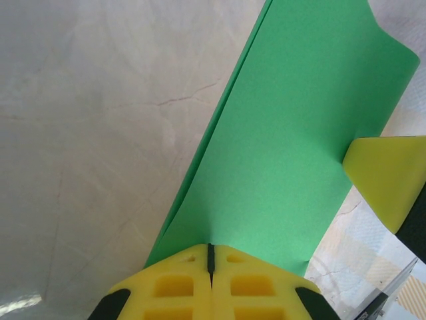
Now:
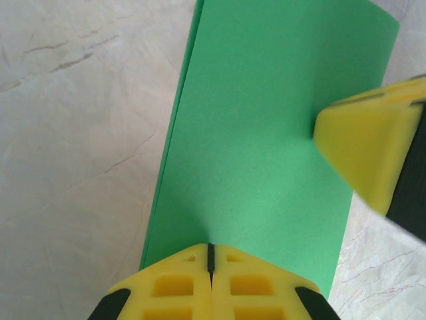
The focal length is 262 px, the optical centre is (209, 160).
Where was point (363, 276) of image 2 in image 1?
hidden
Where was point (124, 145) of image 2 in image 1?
[188, 82]
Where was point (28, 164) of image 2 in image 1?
[86, 58]
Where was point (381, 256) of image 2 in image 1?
[321, 269]
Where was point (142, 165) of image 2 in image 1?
[194, 111]
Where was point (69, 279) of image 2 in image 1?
[73, 218]
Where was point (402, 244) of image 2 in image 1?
[336, 262]
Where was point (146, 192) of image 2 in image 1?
[185, 143]
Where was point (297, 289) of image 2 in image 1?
on the gripper
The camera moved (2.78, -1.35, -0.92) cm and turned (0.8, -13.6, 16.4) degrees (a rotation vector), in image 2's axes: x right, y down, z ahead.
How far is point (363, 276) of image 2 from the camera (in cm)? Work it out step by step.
Same point in image 1: hidden, so can't triangulate
Estimated depth ≈ 16.0 cm
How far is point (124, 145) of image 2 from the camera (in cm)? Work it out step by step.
Same point in image 1: (188, 82)
Lens distortion: small
Without the rotation = (188, 82) rotated by (-0.8, 13.6, -16.4) degrees = (229, 86)
Parallax in x = 229 − 124 = 105 px
Pixels from centre = 229 − 209 = 20 px
Depth = (focal length × move right − pixels from centre × move ahead) / parallax = (262 × 2.78 − 20 × (-0.92)) / 105 = (728.36 − (-18.4)) / 105 = 746.76 / 105 = 7.1 cm
